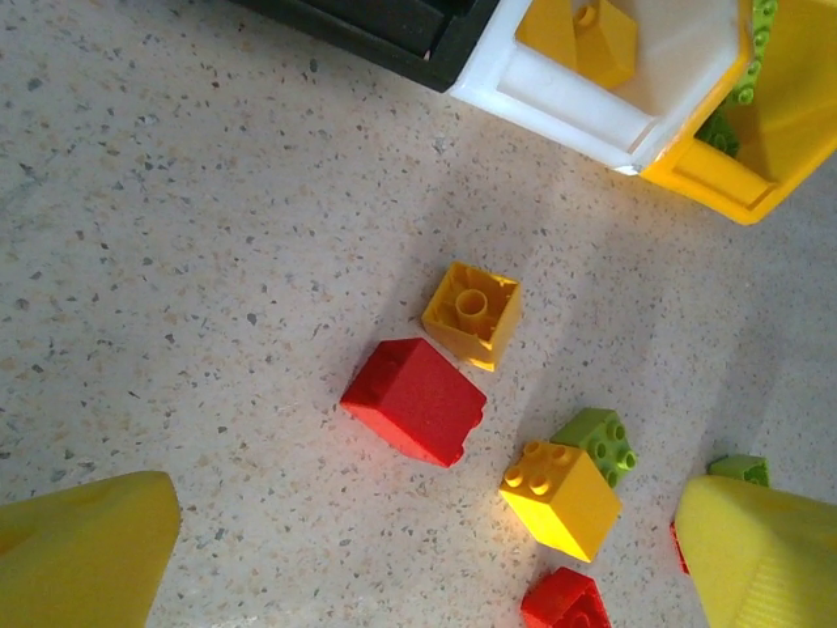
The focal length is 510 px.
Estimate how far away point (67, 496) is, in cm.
7.9
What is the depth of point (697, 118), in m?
0.25
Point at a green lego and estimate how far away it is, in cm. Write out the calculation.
Pixel: (597, 431)
Opposite edges: (573, 418), (635, 466)
Size in pixels = √((635 - 573)² + (466 - 418)²) = 78 px
Actual size ≈ 3.8 cm
Depth = focal length × actual size / size in pixels = 510 × 3.8 / 78 = 24.8 cm
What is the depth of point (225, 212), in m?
0.18
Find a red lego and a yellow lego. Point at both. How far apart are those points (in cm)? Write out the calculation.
Red lego: at (408, 393), depth ≈ 18.0 cm
Yellow lego: at (556, 489), depth ≈ 21.5 cm
Offset in the image plane ≈ 7.7 cm
Depth offset = 21.5 - 18.0 = 3.5 cm
Total distance = √(offset in the image plane² + depth offset²) = √(7.7² + 3.5²) = 8.5 cm
